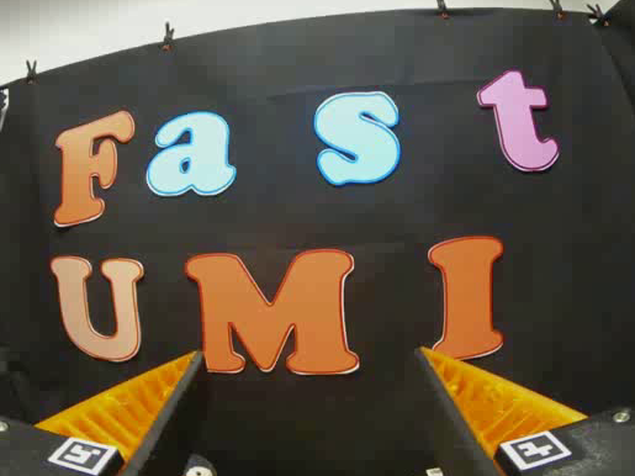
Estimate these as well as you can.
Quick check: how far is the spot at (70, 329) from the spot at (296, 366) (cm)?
Straight line: 60.4 cm.

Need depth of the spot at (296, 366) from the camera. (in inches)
Maybe 31.9 in.

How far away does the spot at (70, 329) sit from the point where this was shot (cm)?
The spot at (70, 329) sits about 90.1 cm away.

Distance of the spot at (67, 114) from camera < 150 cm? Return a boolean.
true

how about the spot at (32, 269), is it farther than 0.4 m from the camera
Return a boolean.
true

